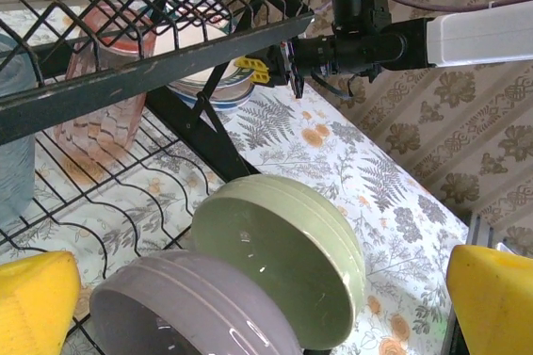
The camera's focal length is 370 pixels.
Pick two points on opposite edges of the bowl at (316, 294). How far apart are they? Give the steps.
Physical size ≈ 13.0 cm
Edge pixels: (221, 188), (356, 311)
Size in pixels = √((356 − 221)² + (311 − 188)²) = 183 px
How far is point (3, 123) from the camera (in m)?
0.110
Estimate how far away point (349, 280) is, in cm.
24.8
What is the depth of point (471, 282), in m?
0.082
